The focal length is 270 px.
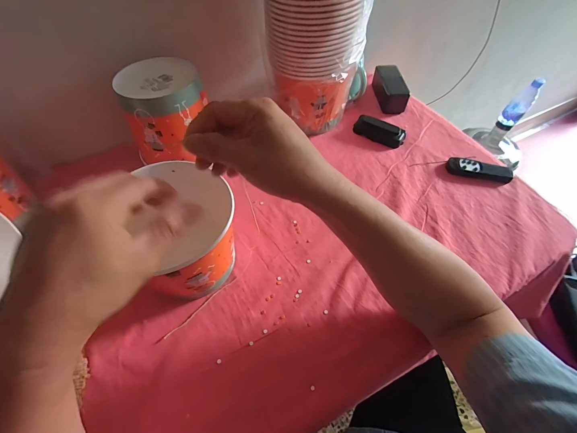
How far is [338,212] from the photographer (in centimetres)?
25.3

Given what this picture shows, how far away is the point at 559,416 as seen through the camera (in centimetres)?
20.2

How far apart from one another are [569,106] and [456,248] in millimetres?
2207

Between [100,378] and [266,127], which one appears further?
[100,378]

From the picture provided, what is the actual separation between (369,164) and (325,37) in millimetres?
238

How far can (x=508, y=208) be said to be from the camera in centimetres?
48.7

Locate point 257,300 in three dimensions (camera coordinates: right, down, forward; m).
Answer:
(-0.046, 0.122, 0.398)

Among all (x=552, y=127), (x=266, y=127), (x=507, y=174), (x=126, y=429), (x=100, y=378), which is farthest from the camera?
(x=552, y=127)

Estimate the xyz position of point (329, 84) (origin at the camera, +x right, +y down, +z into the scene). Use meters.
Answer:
(0.076, -0.243, 0.503)

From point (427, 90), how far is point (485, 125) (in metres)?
0.34

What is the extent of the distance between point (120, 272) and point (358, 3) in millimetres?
478

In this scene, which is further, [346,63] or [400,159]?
[400,159]

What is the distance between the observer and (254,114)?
0.23 metres

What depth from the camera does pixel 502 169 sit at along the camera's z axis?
521 millimetres

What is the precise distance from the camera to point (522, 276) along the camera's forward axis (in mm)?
426

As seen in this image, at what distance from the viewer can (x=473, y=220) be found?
475mm

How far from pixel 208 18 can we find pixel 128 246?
1.531 feet

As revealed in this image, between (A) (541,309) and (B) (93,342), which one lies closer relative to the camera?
(B) (93,342)

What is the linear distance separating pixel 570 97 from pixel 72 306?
253.0 centimetres

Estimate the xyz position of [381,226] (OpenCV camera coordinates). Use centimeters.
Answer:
(9.0, 1.0, 26.4)

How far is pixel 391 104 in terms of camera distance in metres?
0.64

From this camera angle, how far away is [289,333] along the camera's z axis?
1.231 ft

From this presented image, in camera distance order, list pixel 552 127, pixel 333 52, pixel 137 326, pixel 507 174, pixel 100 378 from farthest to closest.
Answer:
pixel 552 127 > pixel 507 174 > pixel 333 52 > pixel 137 326 > pixel 100 378
